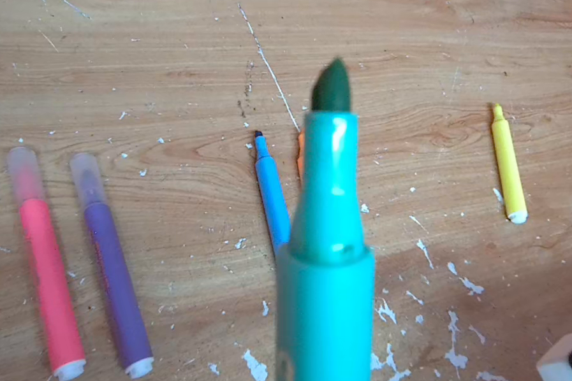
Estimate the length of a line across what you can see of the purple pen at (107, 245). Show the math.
Real size ≈ 13.6 cm
Opposite edges: (83, 153), (141, 376)
Apparent size = √((141 − 83)² + (376 − 153)²) = 230 px
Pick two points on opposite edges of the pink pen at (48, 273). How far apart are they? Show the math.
Real size ≈ 13.7 cm
Opposite edges: (21, 147), (71, 379)
Apparent size = √((71 − 21)² + (379 − 147)²) = 237 px
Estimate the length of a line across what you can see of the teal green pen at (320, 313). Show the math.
Real size ≈ 1.4 cm
Opposite edges: (277, 313), (373, 315)
Apparent size = √((373 − 277)² + (315 − 313)²) = 96 px
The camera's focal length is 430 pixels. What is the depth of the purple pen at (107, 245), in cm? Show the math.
Distance from the camera = focal length × real size ÷ apparent size = 430 × 13.6 ÷ 230 = 25.4 cm
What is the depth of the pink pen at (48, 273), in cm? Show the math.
Distance from the camera = focal length × real size ÷ apparent size = 430 × 13.7 ÷ 237 = 24.9 cm
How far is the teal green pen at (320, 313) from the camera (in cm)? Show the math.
Distance from the camera = focal length × real size ÷ apparent size = 430 × 1.4 ÷ 96 = 6.3 cm
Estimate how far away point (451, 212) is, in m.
0.360
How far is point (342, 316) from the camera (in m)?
0.060
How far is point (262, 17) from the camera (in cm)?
40.3
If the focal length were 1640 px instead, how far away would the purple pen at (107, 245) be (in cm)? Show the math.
Distance from the camera = focal length × real size ÷ apparent size = 1640 × 13.6 ÷ 230 = 97.0 cm
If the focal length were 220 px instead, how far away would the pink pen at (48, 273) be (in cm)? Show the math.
Distance from the camera = focal length × real size ÷ apparent size = 220 × 13.7 ÷ 237 = 12.7 cm
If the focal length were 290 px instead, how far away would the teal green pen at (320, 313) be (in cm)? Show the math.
Distance from the camera = focal length × real size ÷ apparent size = 290 × 1.4 ÷ 96 = 4.2 cm
